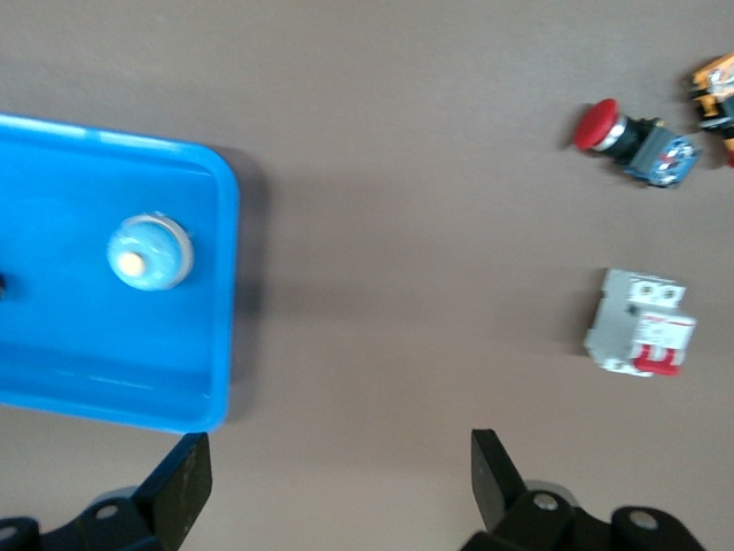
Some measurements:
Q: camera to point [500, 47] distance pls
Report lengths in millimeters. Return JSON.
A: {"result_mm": 326}
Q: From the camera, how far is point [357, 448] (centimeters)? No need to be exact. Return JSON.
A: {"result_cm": 44}
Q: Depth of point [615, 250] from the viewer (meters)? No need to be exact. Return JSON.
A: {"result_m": 0.36}
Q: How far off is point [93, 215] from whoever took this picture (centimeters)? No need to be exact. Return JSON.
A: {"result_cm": 38}
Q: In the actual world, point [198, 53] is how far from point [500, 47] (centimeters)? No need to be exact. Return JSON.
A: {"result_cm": 23}
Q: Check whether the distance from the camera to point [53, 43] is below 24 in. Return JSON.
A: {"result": true}
